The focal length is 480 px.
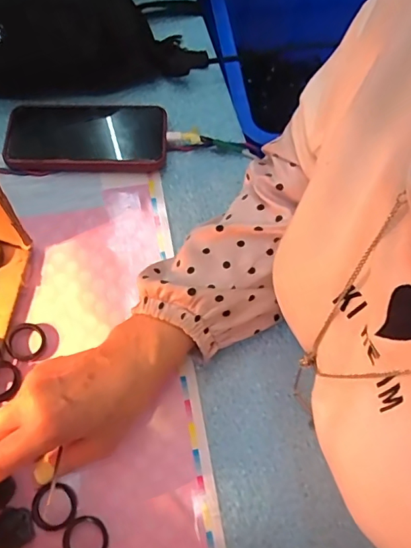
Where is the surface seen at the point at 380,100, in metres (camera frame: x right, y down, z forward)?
(0.088, -0.088, 0.261)

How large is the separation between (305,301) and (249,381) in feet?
0.416

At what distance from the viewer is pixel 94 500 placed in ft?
1.196

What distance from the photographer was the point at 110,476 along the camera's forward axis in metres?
0.374

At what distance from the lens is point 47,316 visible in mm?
422

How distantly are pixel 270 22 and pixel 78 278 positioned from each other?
2.312 ft

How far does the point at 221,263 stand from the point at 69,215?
6.70 inches

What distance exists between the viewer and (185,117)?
52.4 cm

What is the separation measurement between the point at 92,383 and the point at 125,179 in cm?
22.6

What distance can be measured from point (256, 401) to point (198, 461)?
6.9 cm

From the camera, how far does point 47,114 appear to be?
50.4 cm

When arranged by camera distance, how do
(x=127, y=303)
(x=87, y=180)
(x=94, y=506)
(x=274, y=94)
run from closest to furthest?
(x=94, y=506)
(x=127, y=303)
(x=87, y=180)
(x=274, y=94)

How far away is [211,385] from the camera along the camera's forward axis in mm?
410

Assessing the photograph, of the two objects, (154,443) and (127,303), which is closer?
(154,443)

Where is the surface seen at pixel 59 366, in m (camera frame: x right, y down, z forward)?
(-0.110, 0.069, 0.347)

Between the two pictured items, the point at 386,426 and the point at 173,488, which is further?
the point at 173,488

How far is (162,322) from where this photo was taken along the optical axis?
0.367 metres

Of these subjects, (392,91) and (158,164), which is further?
(158,164)

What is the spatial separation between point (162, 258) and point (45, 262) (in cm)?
10.9

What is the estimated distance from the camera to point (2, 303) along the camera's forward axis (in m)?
0.411

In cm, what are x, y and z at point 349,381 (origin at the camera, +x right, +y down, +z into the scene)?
(8.2, 6.3, 28.9)

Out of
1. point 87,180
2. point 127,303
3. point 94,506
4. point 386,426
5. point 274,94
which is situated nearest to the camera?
point 386,426

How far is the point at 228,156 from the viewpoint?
1.663 feet
